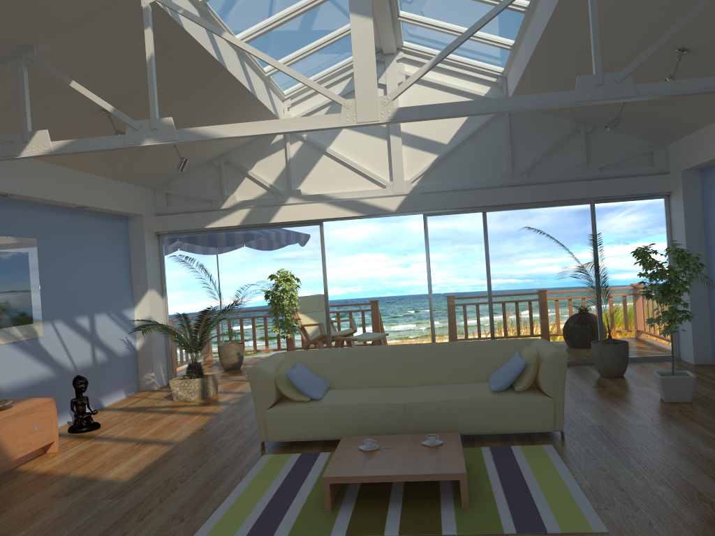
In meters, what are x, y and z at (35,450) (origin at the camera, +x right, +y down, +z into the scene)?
(-2.62, 1.49, 5.04)

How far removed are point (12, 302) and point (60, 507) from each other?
7.82 ft

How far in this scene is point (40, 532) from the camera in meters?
3.49

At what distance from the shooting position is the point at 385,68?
25.3 ft

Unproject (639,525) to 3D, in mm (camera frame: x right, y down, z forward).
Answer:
(1390, 1269, 3055)

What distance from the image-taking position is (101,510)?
3754 millimetres

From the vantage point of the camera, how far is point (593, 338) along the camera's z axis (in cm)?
749

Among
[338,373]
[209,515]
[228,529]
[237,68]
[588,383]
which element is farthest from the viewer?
[588,383]

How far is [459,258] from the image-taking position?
7.67 metres

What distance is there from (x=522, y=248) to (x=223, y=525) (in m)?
5.29

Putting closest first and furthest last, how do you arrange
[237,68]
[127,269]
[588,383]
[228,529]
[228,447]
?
1. [228,529]
2. [228,447]
3. [237,68]
4. [588,383]
5. [127,269]

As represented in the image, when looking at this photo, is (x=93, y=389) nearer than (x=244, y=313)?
Yes

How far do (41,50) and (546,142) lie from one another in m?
5.58

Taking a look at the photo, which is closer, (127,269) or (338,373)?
(338,373)

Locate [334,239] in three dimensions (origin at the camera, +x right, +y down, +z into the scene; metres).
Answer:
(-0.54, -0.65, 14.33)

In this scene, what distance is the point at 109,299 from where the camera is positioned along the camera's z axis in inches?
283

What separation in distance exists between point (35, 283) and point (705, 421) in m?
5.90

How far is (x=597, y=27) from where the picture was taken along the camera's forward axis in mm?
3627

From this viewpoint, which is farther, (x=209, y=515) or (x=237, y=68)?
(x=237, y=68)

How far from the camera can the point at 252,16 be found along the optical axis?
561cm

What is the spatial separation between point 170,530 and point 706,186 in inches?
253

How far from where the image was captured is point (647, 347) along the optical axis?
7.47 meters

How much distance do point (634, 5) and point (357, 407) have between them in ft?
11.5
